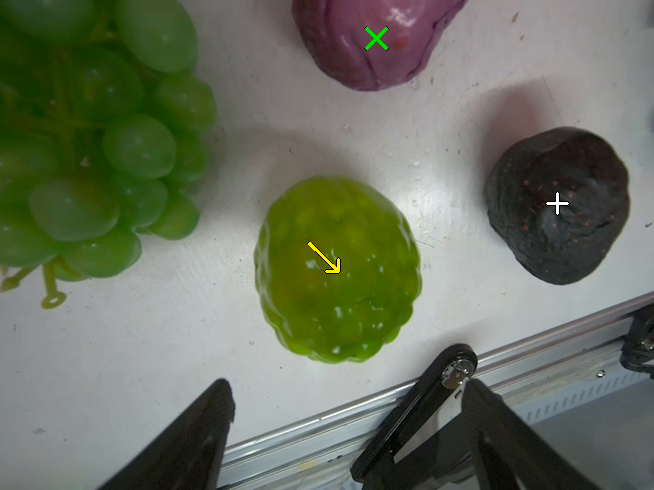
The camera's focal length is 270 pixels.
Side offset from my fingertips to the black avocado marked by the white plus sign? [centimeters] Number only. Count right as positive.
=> 9.4
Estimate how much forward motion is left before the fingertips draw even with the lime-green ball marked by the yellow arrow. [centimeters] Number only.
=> 1.8
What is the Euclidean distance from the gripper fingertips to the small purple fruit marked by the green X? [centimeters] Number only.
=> 10.8
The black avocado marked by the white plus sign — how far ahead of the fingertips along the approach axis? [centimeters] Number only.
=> 5.3
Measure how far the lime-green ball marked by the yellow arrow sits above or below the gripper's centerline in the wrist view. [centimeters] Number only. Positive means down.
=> -3.6
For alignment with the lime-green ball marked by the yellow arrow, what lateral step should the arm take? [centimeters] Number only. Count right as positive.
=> -0.2
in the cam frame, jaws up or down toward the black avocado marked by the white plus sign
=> up
